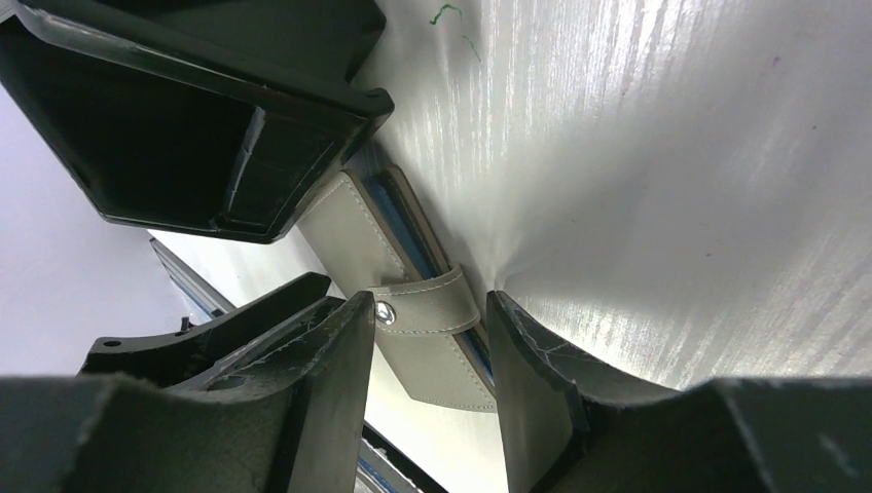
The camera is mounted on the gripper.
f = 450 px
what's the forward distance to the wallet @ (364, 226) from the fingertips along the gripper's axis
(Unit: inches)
1.0 in

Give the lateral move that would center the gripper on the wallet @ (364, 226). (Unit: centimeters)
2.3 cm to the left

